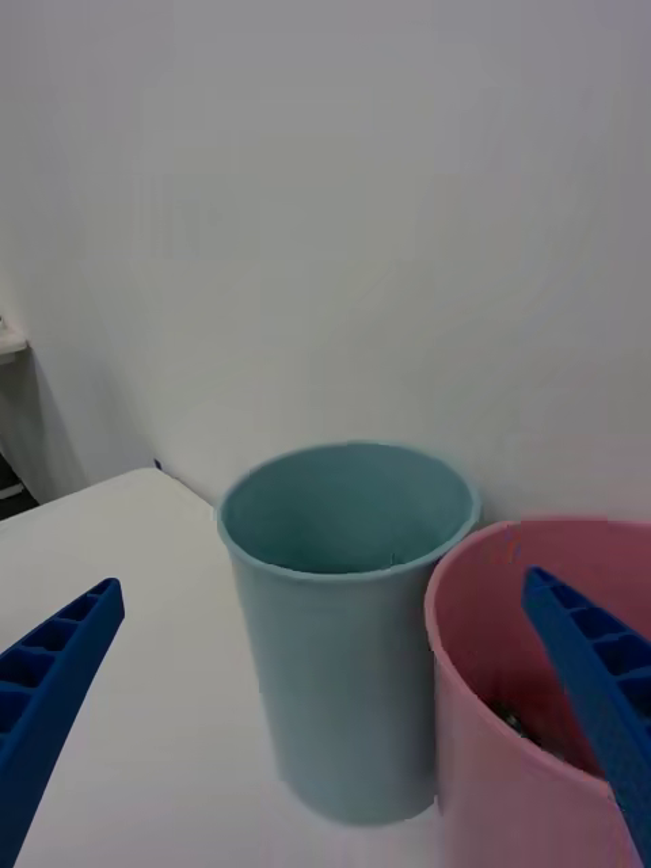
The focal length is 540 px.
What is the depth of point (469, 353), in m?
0.358
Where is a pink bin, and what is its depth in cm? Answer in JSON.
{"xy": [494, 794], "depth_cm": 20.9}
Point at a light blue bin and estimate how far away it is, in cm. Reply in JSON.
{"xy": [315, 559], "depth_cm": 43.8}
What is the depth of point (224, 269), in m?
0.554
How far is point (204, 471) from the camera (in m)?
0.774
